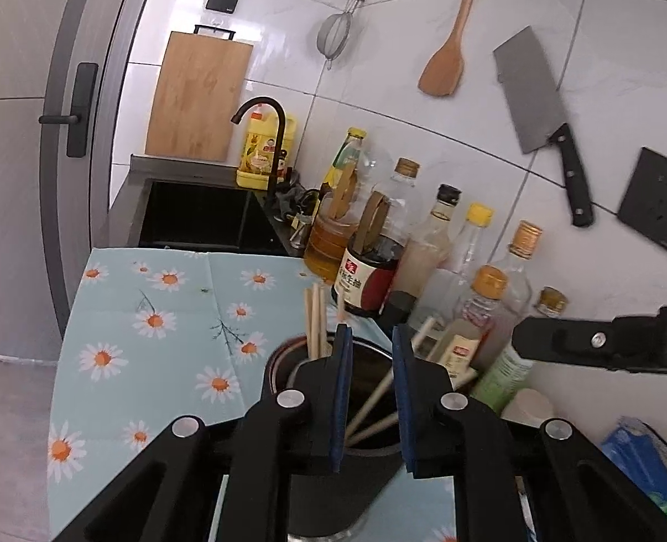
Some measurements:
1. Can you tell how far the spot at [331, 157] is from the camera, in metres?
0.863 m.
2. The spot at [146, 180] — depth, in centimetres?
83.6 cm.
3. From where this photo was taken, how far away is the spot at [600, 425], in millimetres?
275 mm.
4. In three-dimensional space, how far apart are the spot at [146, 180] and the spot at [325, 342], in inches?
33.8 in.
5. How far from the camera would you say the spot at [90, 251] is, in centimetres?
94.5 cm.
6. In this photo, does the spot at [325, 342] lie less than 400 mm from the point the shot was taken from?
Yep.
